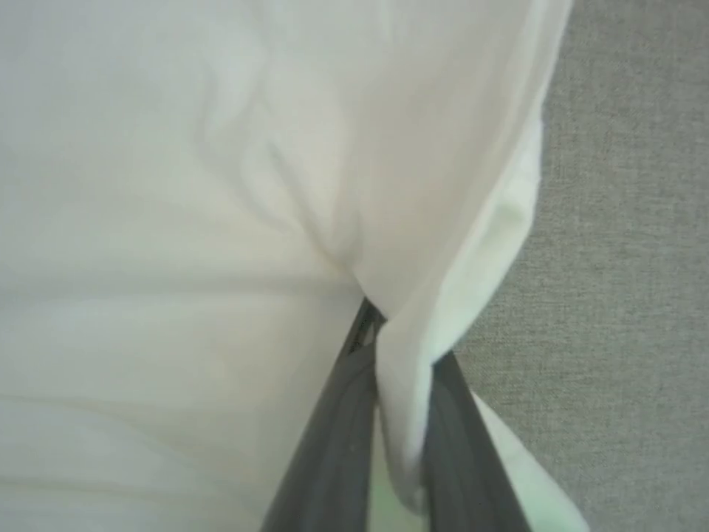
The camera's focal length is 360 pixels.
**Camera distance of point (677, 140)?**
Approx. 115 mm.

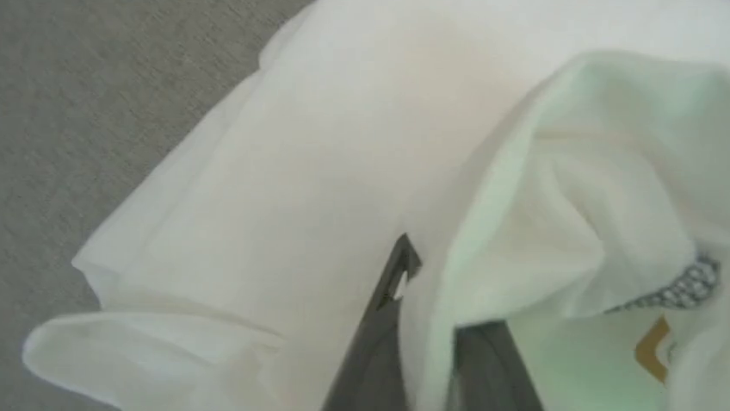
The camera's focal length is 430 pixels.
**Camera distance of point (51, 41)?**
Approx. 136 mm.

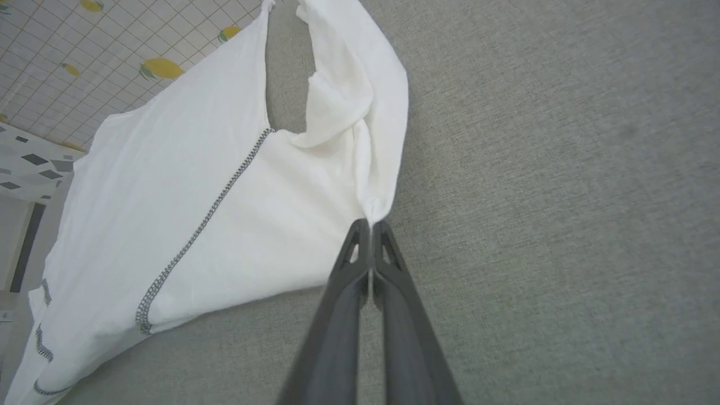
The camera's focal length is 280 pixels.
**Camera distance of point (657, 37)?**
Approx. 134 mm.

